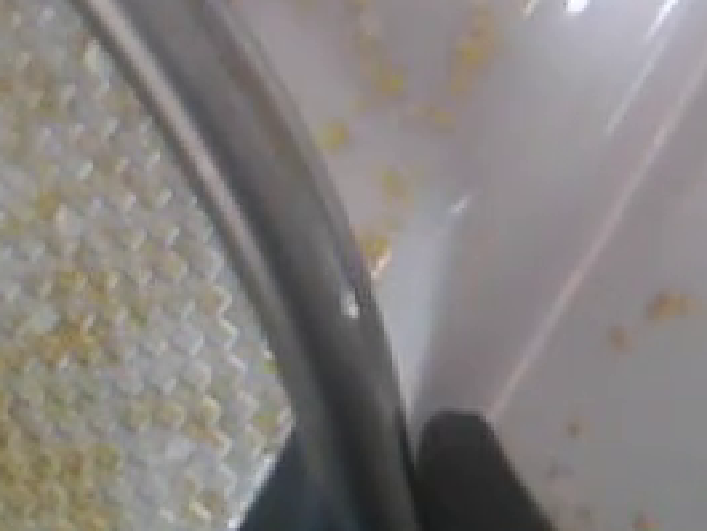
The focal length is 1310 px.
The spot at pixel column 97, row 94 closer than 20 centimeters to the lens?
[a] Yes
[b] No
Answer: [a]
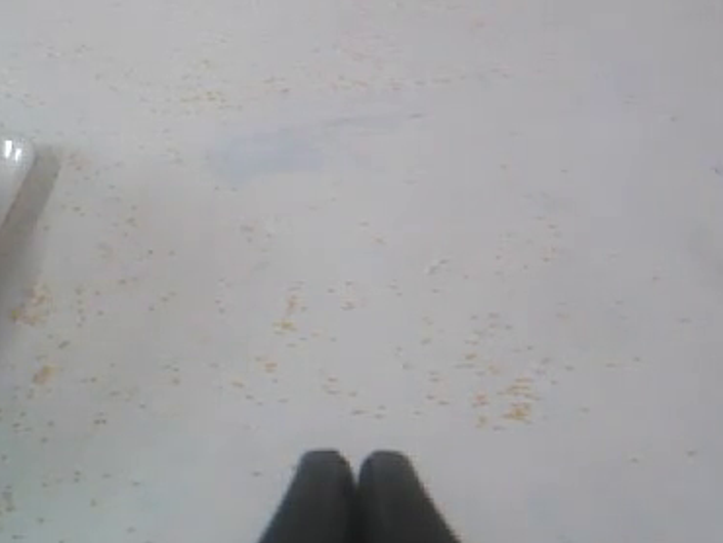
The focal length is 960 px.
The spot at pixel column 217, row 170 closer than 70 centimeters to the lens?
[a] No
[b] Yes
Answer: [b]
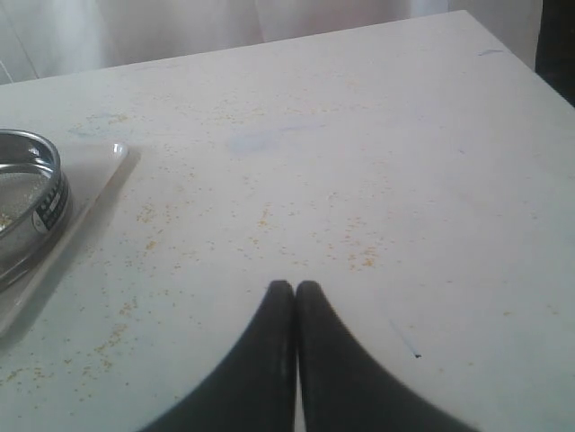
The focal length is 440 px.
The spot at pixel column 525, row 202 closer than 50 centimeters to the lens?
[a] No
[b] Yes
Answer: [b]
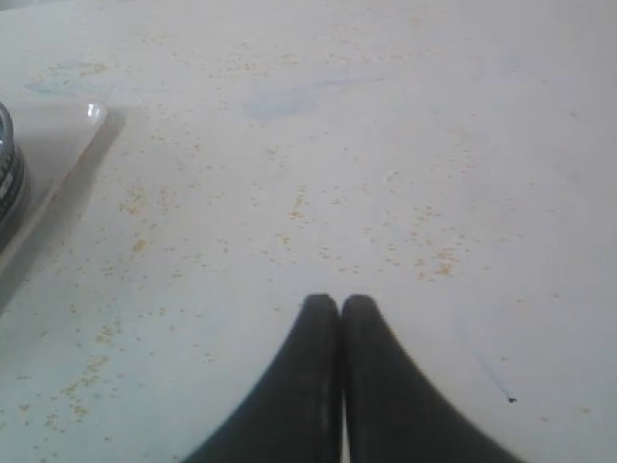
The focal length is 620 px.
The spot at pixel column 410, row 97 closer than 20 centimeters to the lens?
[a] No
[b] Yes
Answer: [a]
